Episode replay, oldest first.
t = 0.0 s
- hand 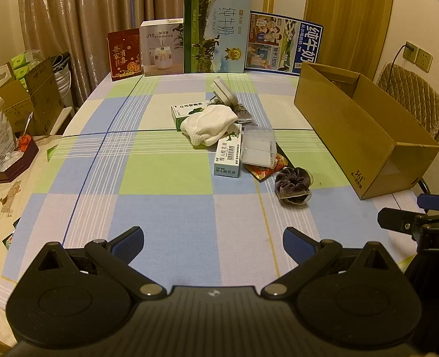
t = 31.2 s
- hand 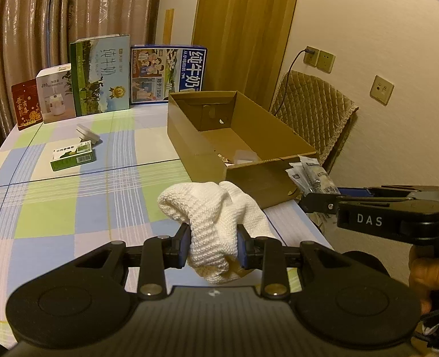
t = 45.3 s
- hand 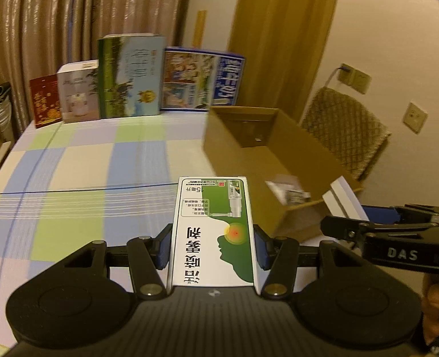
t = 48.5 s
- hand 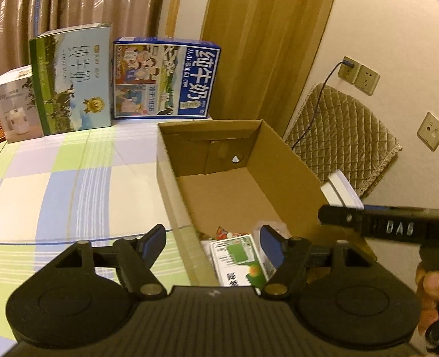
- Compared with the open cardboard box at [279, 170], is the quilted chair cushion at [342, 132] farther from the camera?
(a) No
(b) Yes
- b
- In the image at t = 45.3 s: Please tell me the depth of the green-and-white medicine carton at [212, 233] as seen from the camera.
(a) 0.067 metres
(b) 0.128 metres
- b
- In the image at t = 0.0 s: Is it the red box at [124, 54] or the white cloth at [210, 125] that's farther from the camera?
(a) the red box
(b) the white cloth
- a
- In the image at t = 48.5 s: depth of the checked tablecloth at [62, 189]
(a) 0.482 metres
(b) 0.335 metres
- b
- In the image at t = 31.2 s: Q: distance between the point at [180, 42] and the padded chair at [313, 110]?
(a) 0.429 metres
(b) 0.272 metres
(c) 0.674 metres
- c
